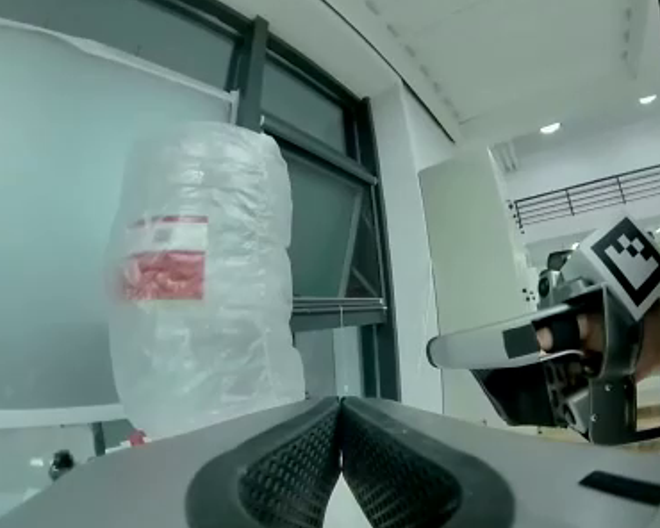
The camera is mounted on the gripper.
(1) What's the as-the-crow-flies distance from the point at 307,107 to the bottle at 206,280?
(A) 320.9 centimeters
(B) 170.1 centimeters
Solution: (B)
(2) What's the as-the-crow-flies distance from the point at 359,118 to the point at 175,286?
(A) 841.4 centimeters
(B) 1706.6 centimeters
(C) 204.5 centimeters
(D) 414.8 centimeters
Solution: (C)
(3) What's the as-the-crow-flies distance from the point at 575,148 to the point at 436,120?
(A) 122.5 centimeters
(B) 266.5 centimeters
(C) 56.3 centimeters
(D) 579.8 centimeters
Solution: (D)
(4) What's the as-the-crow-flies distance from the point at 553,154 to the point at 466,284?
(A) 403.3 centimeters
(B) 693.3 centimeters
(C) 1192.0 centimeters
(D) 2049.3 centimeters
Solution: (B)
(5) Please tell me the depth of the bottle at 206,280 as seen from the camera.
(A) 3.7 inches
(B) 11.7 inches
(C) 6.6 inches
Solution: (B)
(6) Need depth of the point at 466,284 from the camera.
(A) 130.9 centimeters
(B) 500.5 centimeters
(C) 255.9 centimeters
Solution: (A)
